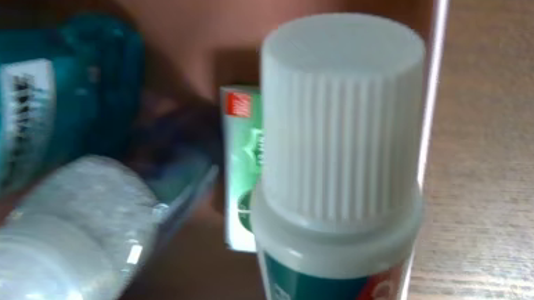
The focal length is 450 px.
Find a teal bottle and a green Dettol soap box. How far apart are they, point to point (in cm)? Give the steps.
Teal bottle: at (7, 101), depth ≈ 14.9 cm
Green Dettol soap box: at (241, 97), depth ≈ 21.1 cm
Gap across the image ≈ 6.9 cm
Depth gap = 21.1 − 14.9 = 6.2 cm
Distance = √(gap across the image² + depth gap²) = √(6.9² + 6.2²) = 9.3 cm
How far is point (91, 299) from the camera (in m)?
0.15
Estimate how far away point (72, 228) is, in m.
0.15
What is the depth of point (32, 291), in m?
0.14
